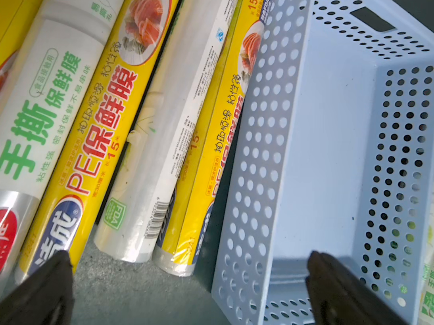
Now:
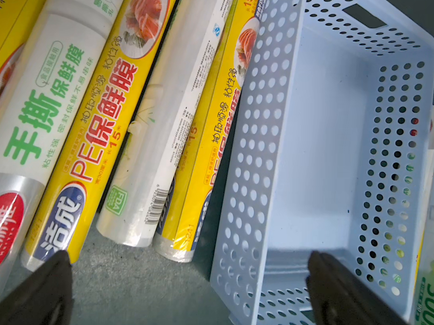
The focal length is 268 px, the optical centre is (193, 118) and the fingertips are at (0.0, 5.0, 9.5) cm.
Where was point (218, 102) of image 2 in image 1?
[220, 110]
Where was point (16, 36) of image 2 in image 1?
[8, 43]
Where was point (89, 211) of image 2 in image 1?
[85, 225]
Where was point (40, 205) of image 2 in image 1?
[35, 220]
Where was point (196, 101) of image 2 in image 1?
[198, 109]
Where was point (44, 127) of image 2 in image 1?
[38, 140]
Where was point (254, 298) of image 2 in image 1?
[258, 314]
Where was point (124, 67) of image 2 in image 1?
[123, 74]
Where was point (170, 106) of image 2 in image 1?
[171, 115]
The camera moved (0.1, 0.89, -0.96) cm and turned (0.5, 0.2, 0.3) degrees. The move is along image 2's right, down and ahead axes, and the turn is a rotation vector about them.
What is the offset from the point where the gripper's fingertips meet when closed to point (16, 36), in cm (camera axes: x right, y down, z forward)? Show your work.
Match in image 1: (8, 43)
Lens distortion: small
Without the rotation = (8, 43) rotated by (-0.5, -0.2, -0.3) degrees = (7, 46)
Parallax in y = 46 - 36 = 10 px
Pixels from centre = 46 - 118 = -72 px
Depth = (focal length × move down - pixels from centre × move ahead) / parallax = (268 × 0.89 - (-72) × (-0.96)) / 10 = (238.52 - 69.12) / 10 = 169.4 / 10 = 16.9 cm
Right of the camera ≈ -11.2 cm
Down from the camera ≈ -4.9 cm
Offset = (right, down, depth) - fingertips = (-11.2, -4.9, 16.9) - (0.0, 5.0, 9.5) = (-11.2, -9.9, 7.4) cm
Would the fingertips close on that exact spot? no
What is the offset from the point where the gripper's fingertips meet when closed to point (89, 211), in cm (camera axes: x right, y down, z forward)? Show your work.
Match in image 1: (85, 225)
Lens distortion: small
Without the rotation = (85, 225) rotated by (-0.5, -0.2, -0.3) degrees = (84, 228)
Parallax in y = 228 - 211 = 17 px
Pixels from centre = 228 - 118 = 110 px
Depth = (focal length × move down - pixels from centre × move ahead) / parallax = (268 × 0.89 - 110 × (-0.96)) / 17 = (238.52 - (-105.6)) / 17 = 344.12 / 17 = 20.2 cm
Right of the camera ≈ -7.9 cm
Down from the camera ≈ 6.6 cm
Offset = (right, down, depth) - fingertips = (-7.9, 6.6, 20.2) - (0.0, 5.0, 9.5) = (-7.9, 1.6, 10.7) cm
Would the fingertips close on that exact spot? no
